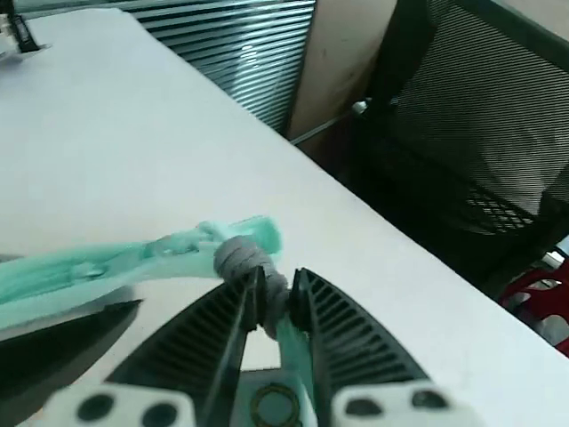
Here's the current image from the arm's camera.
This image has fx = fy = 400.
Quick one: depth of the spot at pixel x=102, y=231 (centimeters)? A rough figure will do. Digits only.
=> 39
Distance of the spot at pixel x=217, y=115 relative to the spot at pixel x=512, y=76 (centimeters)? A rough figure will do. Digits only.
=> 44
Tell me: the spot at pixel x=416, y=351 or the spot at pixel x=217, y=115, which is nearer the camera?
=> spot at pixel x=416, y=351
